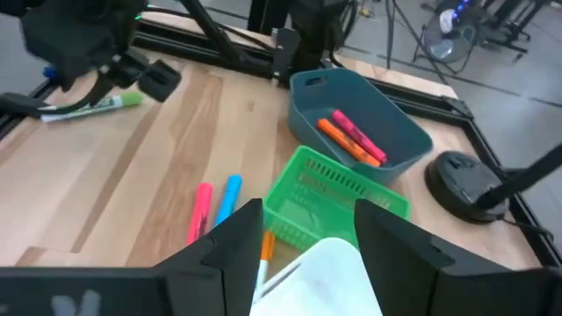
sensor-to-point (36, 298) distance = 3.7 cm
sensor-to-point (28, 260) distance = 25.2 cm
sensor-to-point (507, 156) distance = 221.6 cm
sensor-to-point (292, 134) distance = 45.0 cm
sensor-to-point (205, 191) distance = 32.5 cm
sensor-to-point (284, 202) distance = 36.0 cm
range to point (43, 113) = 34.8 cm
